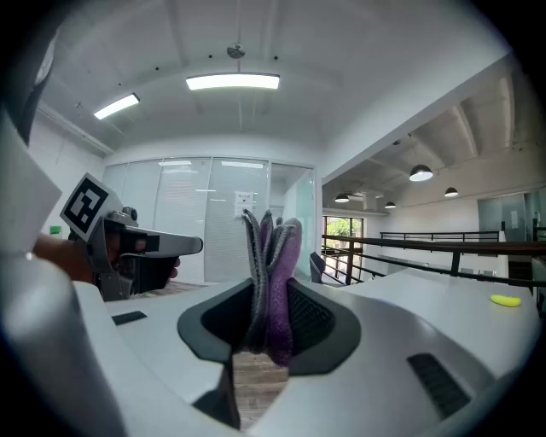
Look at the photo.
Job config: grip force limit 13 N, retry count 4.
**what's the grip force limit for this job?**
The grip force limit is 13 N.

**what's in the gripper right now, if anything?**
A folded grey and purple cloth

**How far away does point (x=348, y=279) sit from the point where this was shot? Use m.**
1.71 m

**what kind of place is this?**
It's a bright indoor space with white walls, glass panels, ceiling lights and dark railings.

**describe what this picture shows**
A fisheye wrist view of a gripper pinching a folded cloth in a bright white room, with a hand holding another gripper-like device with a square marker on the left and a small yellow object on the right.

